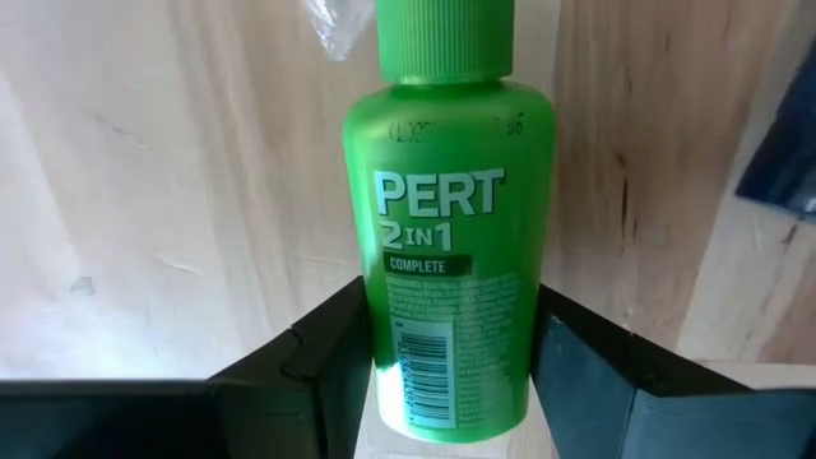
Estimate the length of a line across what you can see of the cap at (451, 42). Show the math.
True span ≈ 2.2 cm
Opposite edges: (379, 42), (511, 42)
Span in the image = 511 − 379 = 132 px
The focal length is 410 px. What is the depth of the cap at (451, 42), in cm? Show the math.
Distance = focal length × true span / span in the image = 410 × 2.2 / 132 = 6.8 cm
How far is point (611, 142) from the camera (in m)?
0.094
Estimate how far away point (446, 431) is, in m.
0.086
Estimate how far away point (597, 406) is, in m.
0.069
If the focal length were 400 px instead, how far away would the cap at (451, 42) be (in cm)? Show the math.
Distance = focal length × true span / span in the image = 400 × 2.2 / 132 = 6.7 cm
